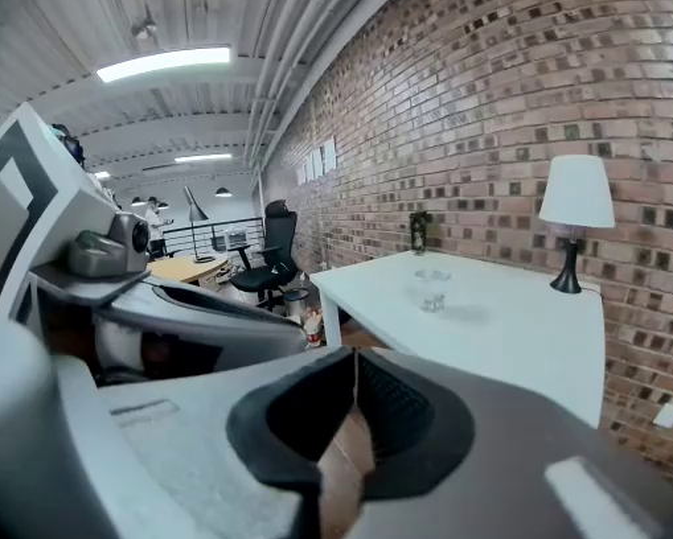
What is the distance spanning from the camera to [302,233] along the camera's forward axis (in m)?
2.86

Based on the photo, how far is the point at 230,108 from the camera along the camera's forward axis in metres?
2.77

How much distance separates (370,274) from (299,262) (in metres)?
2.66

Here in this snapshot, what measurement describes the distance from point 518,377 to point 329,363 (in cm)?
31.4

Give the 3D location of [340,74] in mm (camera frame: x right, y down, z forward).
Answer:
(-3, -1632, 1231)

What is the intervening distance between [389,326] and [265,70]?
103.69 inches

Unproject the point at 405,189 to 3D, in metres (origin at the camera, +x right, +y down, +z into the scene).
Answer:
(0.375, -0.438, 0.998)

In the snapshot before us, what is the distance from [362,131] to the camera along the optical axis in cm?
118.1

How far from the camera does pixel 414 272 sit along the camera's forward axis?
67.9cm

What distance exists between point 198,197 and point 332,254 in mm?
4230

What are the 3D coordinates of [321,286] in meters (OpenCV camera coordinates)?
(-0.049, 0.055, 0.667)

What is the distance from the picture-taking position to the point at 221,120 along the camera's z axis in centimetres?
287.8

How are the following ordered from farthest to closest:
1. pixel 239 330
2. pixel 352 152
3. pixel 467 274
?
pixel 352 152, pixel 467 274, pixel 239 330

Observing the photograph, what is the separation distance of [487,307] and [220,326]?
0.52 metres

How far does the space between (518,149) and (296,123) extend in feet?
8.96

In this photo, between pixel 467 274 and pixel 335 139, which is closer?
pixel 467 274

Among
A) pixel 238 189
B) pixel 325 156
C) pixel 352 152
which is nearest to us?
pixel 352 152

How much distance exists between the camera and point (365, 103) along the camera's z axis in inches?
42.45

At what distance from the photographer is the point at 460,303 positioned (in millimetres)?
441

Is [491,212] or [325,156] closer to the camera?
[491,212]

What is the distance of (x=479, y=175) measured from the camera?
2.036ft

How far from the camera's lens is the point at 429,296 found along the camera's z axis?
392 mm
